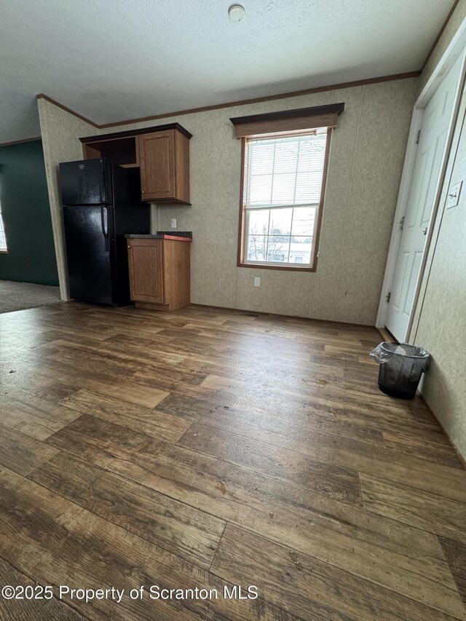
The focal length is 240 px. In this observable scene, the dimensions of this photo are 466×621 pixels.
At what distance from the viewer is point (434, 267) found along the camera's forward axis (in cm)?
147

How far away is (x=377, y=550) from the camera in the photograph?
0.67 metres

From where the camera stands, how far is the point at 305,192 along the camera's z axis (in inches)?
109

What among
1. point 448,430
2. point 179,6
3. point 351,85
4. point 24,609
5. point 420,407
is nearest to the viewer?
point 24,609

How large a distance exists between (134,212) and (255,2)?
7.56 feet

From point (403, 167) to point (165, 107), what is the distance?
9.32 ft

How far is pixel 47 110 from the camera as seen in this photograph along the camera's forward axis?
302 cm

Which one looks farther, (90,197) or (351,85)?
(90,197)

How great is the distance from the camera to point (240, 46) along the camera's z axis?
2096 mm

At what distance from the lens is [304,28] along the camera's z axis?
190cm

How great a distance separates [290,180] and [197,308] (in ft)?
6.39

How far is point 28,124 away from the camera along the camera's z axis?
3.72 m

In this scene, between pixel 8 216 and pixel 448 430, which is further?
pixel 8 216

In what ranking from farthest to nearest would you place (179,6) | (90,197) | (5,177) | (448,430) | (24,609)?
(5,177) → (90,197) → (179,6) → (448,430) → (24,609)

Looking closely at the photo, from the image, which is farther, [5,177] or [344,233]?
[5,177]

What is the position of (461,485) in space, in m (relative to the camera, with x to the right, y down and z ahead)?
(0.83, 0.63, 0.88)

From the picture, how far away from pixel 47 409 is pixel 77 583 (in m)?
0.84

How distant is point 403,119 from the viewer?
2.35 m

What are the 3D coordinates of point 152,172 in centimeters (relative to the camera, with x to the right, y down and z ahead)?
(-100, -172, 303)

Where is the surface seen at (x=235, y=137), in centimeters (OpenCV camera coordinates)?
(3, -205, 290)

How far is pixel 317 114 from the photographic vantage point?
8.18ft

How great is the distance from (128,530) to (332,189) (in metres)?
3.07

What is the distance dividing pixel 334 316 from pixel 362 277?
0.52 m
